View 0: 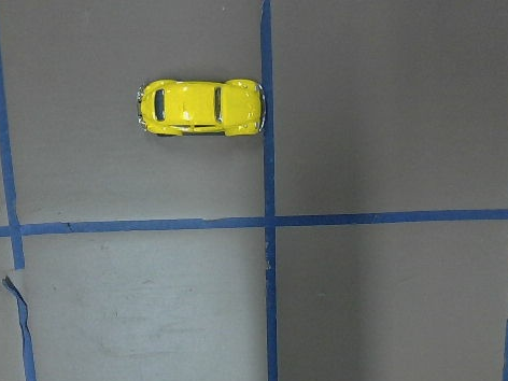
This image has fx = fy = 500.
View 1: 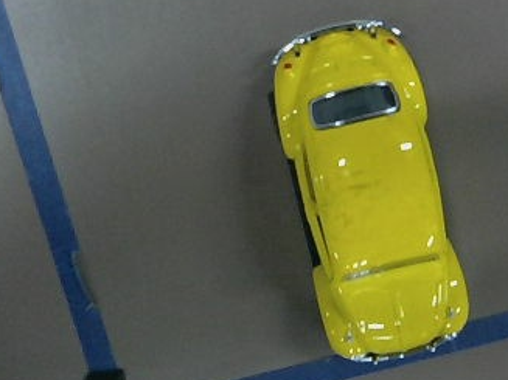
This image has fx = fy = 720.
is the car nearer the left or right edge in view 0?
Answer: left
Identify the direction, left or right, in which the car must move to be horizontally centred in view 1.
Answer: left
